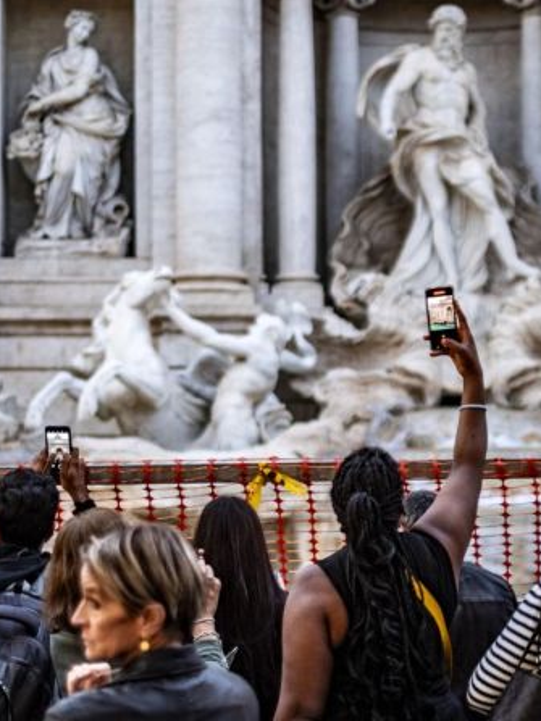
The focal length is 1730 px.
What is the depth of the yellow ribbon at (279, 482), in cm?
823.4
